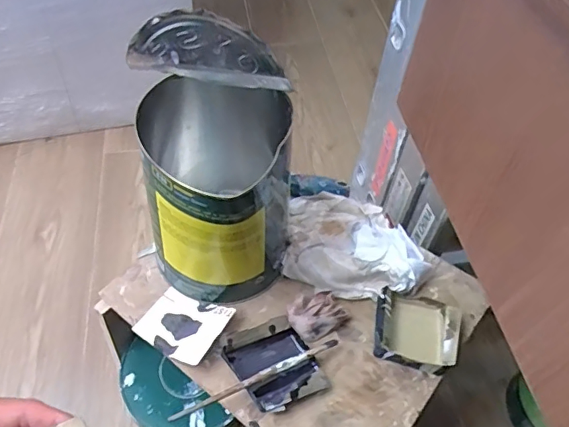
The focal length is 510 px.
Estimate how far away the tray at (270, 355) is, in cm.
52.9
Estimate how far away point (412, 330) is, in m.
0.541
